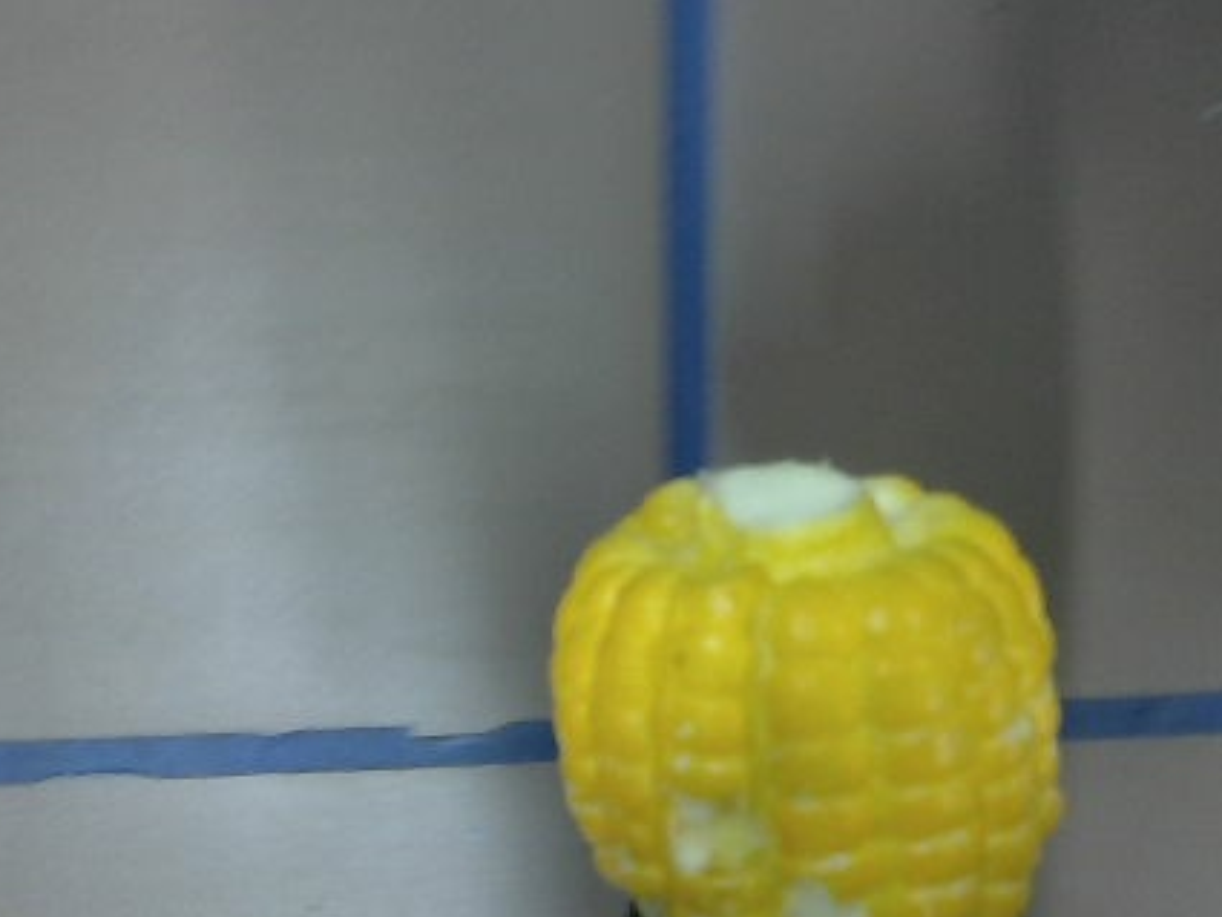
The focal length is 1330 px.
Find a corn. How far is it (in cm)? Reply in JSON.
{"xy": [809, 711], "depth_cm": 11.6}
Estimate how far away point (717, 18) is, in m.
0.30
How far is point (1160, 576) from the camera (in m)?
0.33
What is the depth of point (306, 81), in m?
0.30
